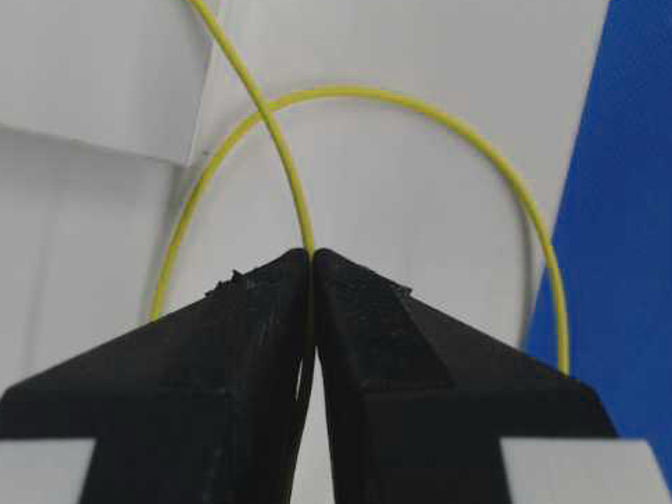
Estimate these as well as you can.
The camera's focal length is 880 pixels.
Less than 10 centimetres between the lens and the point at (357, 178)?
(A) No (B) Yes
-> (A)
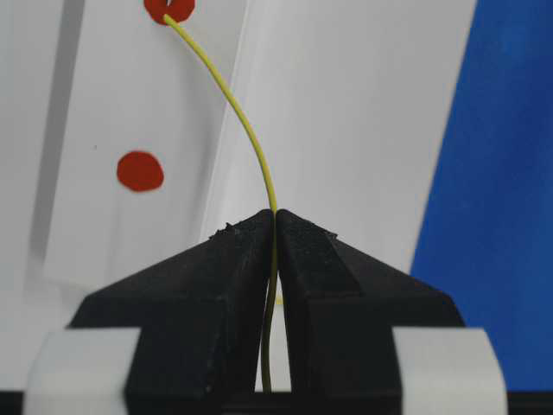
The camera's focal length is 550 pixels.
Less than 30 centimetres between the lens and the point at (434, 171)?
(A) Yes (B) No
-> (A)
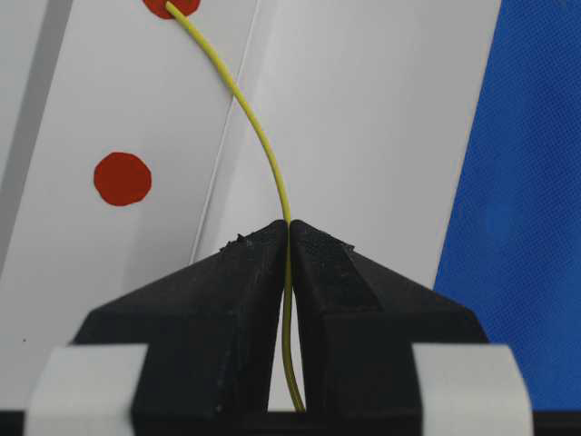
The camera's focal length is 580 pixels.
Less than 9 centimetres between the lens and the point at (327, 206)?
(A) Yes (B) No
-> (B)
